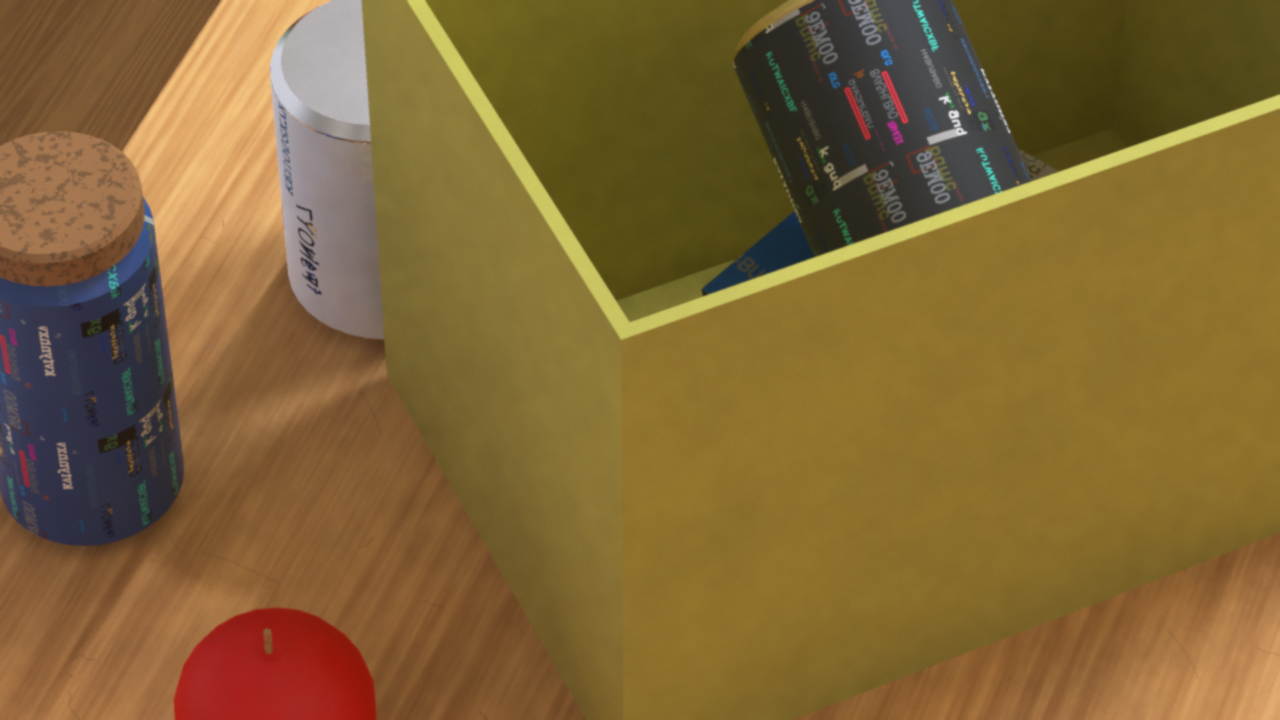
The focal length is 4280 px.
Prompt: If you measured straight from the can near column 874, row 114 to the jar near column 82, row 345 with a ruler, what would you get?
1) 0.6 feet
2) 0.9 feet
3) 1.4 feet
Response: 2

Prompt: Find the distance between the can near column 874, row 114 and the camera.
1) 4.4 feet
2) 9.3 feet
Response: 1

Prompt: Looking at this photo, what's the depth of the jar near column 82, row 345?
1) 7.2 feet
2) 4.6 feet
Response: 2

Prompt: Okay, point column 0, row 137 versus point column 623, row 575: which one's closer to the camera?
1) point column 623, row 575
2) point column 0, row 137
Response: 1

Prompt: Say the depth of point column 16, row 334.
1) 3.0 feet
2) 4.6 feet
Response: 2

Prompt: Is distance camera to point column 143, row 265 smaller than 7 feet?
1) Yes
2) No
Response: 1

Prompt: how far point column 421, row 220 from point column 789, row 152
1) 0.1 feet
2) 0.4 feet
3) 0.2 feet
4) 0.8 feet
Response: 2

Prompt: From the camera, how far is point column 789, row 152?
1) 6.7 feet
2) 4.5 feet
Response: 2

